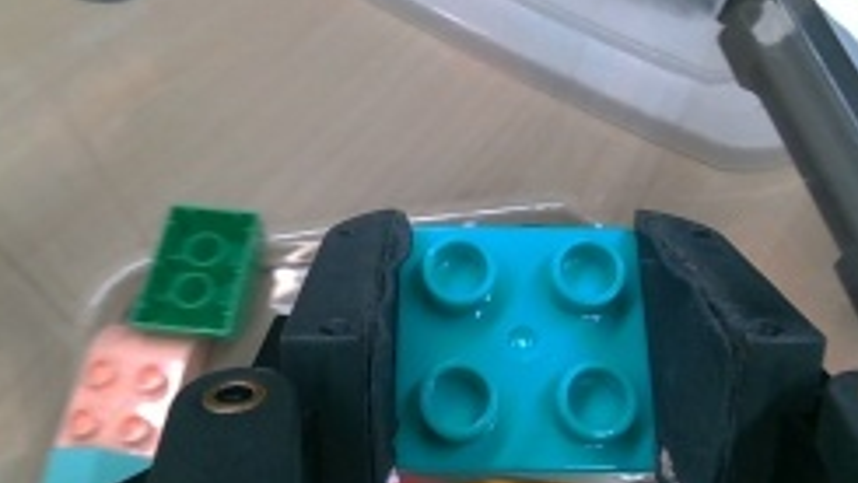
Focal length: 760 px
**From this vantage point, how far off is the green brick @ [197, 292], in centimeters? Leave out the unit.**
25.5

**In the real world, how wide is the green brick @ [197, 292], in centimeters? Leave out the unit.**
3.4

